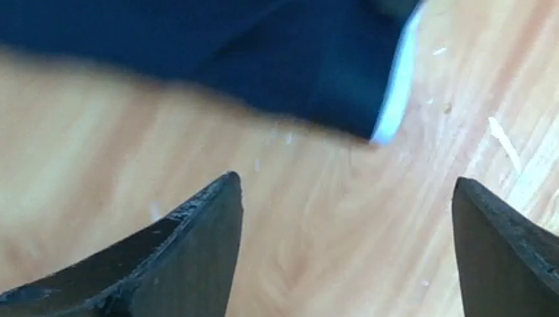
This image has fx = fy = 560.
How far away from the viewer does point (184, 60) sit? Roughly is fine.
=> Estimated at 25 centimeters.
depth of point (67, 115)
Roughly is fine.
=> 26 centimeters or so.
Tell me the distance from the camera to point (326, 85). Roughly is fine.
=> It's 24 centimeters away.
Camera-to-point (407, 41) range? Roughly is fine.
=> About 24 centimeters.
